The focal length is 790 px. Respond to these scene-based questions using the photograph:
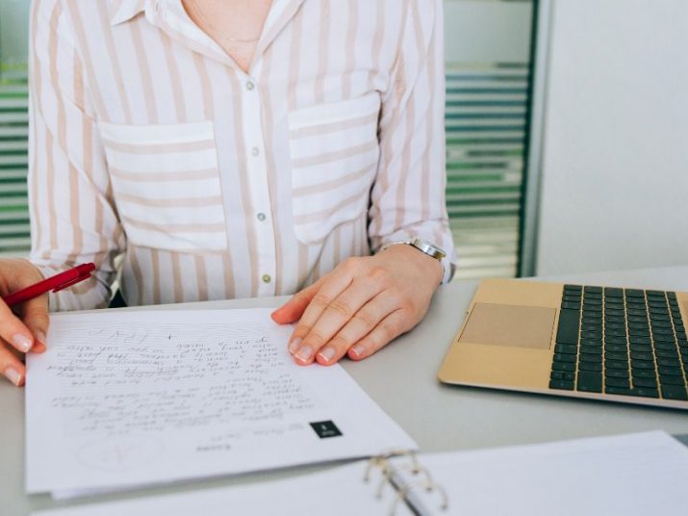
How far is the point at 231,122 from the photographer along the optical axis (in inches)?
42.1

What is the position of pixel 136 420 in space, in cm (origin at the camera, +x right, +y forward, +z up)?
(-16, 59, -12)

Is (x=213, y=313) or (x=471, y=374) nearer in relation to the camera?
(x=471, y=374)

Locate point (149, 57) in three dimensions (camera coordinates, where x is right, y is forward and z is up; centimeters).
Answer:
(-26, 106, 27)

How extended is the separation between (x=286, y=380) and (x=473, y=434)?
16 cm

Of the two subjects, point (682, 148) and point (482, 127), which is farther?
point (482, 127)

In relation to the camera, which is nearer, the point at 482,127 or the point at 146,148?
the point at 146,148

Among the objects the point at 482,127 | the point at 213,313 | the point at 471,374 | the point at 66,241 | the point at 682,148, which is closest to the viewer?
the point at 471,374

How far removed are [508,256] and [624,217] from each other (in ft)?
1.36

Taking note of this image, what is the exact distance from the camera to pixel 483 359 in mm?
723

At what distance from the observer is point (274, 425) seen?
1.92ft

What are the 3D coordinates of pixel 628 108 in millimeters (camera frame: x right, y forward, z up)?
(730, 2047, 384)

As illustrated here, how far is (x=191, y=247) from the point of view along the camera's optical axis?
111cm

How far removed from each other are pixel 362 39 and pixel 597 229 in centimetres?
128

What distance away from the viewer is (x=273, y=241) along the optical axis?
1122 millimetres

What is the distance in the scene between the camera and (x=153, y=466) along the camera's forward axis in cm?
53

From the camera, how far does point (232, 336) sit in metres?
0.77

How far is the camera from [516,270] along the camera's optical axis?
2443mm

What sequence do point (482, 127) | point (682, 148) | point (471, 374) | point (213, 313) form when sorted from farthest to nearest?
1. point (482, 127)
2. point (682, 148)
3. point (213, 313)
4. point (471, 374)

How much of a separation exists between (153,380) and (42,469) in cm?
15

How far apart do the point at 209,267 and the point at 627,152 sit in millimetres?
1352

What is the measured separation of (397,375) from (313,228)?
0.45m

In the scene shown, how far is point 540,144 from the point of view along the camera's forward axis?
231cm
